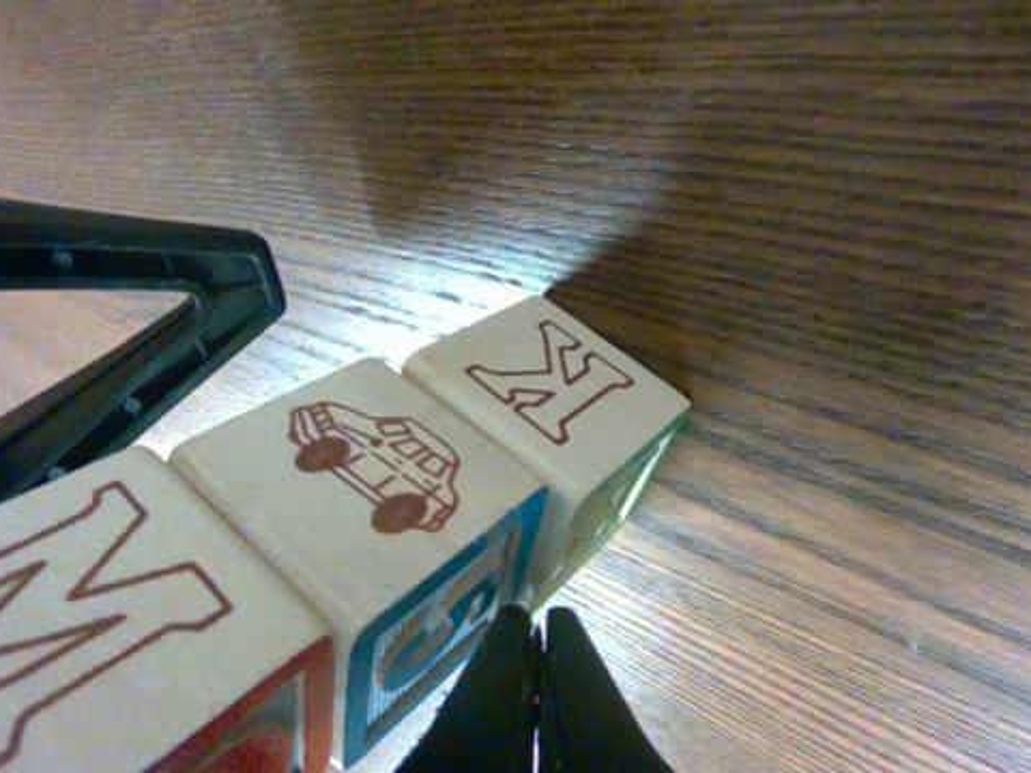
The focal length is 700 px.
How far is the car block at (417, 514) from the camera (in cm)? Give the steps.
True span ≈ 2.9 cm
Opposite edges: (298, 585), (514, 457)
Apparent span = sqrt((514 - 298)^2 + (585 - 457)^2) = 251 px
Distance = focal length * true span / apparent span = 700 * 2.9 / 251 = 8.1 cm
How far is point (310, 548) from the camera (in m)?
0.071
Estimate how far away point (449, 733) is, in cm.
6.1
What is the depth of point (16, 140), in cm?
22.9
